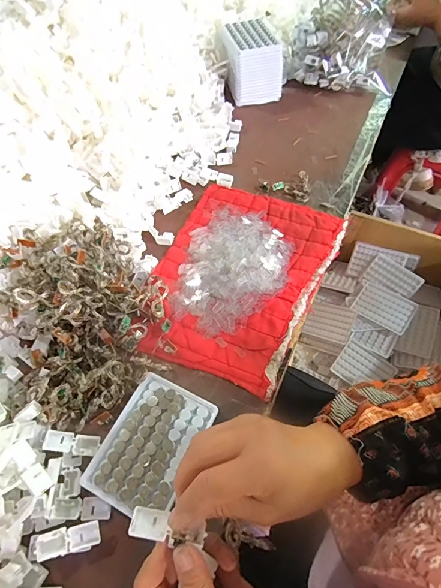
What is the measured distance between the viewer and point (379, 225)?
0.817 m

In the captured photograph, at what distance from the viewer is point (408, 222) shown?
1452mm

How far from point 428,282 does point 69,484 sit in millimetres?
870

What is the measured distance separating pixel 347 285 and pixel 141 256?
593mm

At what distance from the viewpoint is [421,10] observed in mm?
786

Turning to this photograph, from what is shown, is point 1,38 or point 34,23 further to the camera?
point 34,23

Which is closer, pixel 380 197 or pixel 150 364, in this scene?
pixel 150 364

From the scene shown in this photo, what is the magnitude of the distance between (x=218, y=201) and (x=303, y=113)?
0.297 metres

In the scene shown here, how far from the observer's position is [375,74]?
67.4 cm

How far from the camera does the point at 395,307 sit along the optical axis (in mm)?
805

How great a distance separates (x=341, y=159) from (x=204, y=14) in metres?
0.433

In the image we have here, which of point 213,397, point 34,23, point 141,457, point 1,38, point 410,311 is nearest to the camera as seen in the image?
point 141,457

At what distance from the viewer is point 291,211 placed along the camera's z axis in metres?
0.530

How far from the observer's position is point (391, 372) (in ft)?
2.547

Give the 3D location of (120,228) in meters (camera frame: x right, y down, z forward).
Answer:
(-0.146, -0.097, 0.492)

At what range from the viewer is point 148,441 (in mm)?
357

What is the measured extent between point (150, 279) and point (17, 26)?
395 mm

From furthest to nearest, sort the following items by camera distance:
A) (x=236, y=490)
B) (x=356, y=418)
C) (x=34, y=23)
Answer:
(x=34, y=23), (x=356, y=418), (x=236, y=490)

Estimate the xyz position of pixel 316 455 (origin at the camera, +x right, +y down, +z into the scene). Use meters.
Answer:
(0.071, 0.119, 0.247)

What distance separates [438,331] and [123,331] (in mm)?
734

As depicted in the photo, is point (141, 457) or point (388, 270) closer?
point (141, 457)

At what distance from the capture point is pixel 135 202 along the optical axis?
1.713 feet

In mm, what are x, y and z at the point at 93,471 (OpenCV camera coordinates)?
(-131, 183, 345)
